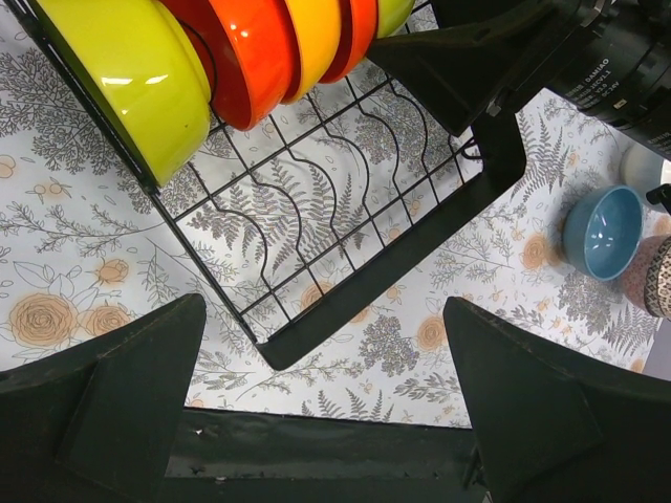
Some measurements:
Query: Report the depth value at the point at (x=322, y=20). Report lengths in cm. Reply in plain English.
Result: Measured from the camera, the point at (x=322, y=20) is 22.2cm away.
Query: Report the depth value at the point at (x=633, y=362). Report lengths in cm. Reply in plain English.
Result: Measured from the camera, the point at (x=633, y=362) is 66.5cm away.
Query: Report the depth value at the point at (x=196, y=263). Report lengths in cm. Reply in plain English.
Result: Measured from the camera, the point at (x=196, y=263) is 31.8cm away.
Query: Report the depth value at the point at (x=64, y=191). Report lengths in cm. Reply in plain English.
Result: Measured from the camera, the point at (x=64, y=191) is 27.6cm away.
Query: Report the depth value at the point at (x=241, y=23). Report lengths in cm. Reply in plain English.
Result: Measured from the camera, the point at (x=241, y=23) is 19.6cm away.
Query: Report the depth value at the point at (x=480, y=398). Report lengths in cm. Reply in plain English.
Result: Measured from the camera, the point at (x=480, y=398) is 11.5cm away.
